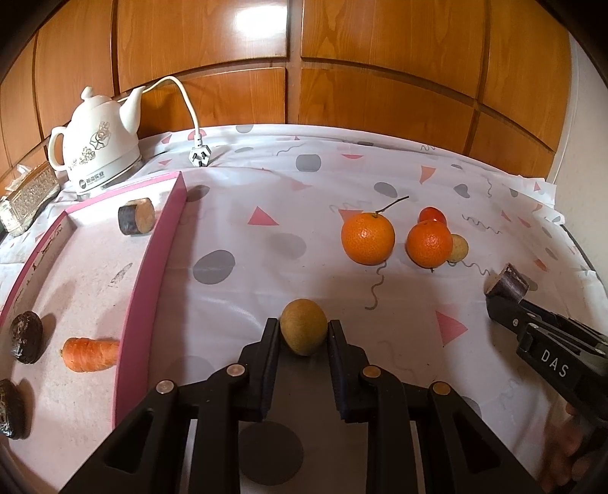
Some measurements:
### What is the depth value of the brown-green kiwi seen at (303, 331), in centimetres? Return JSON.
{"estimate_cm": 10.4}

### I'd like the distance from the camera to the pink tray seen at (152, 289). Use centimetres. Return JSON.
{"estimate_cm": 11.8}

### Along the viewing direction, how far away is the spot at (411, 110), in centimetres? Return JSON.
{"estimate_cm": 33.4}

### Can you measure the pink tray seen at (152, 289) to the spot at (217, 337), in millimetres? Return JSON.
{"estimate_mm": 50}

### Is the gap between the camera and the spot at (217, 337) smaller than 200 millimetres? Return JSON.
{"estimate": true}

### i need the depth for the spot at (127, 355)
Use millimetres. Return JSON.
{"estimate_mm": 75}

